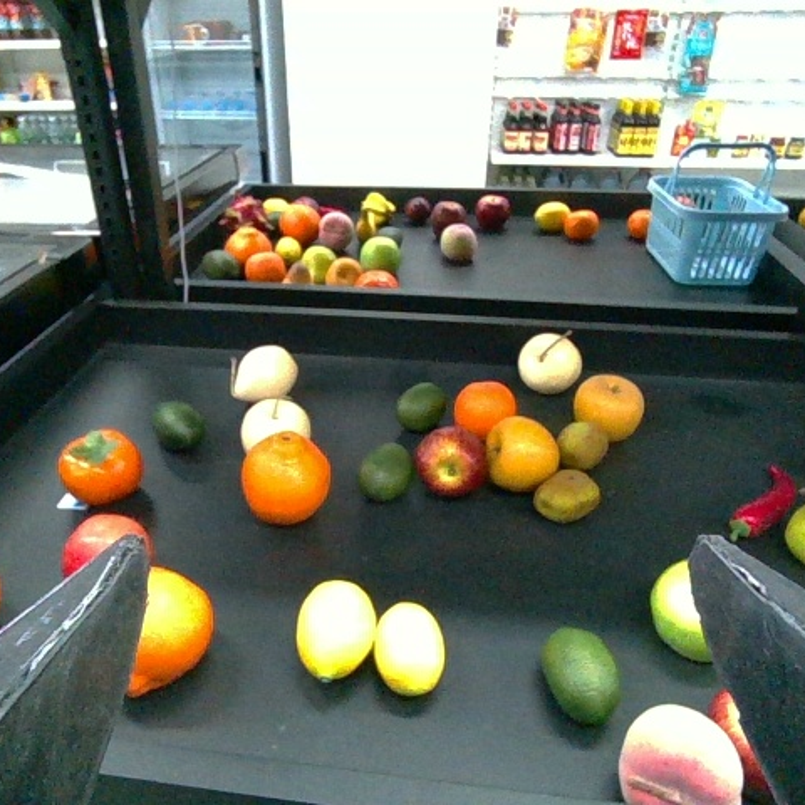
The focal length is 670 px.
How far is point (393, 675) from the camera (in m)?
0.540
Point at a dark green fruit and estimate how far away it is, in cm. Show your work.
Pixel: (581, 673)
Edge pixels: (551, 692), (614, 660)
Apparent size = sqrt((614 - 551)^2 + (692 - 660)^2) = 71 px
Physical size: about 5.5 cm
Distance from the camera = focal length * physical size / apparent size = 670 * 5.5 / 71 = 51.9 cm
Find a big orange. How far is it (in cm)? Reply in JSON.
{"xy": [287, 478], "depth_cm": 69.6}
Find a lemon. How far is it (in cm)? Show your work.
Pixel: (410, 648)
Edge pixels: (409, 602), (409, 696)
Apparent size = 696 - 602 = 94 px
Physical size: about 7.7 cm
Distance from the camera = focal length * physical size / apparent size = 670 * 7.7 / 94 = 54.9 cm
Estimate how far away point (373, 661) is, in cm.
57.3
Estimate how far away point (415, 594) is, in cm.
63.8
